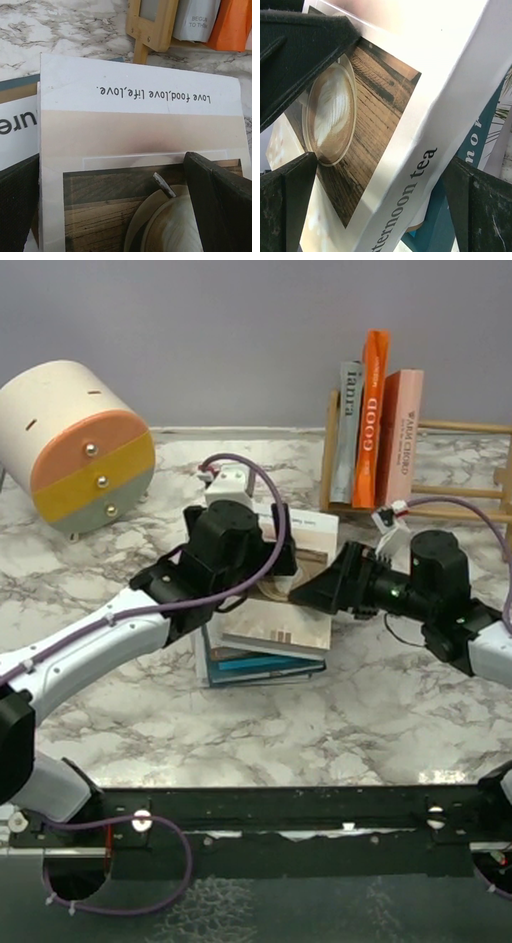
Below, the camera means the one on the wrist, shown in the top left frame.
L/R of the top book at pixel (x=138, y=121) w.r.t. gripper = right
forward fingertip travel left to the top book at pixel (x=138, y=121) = 0.6 inches
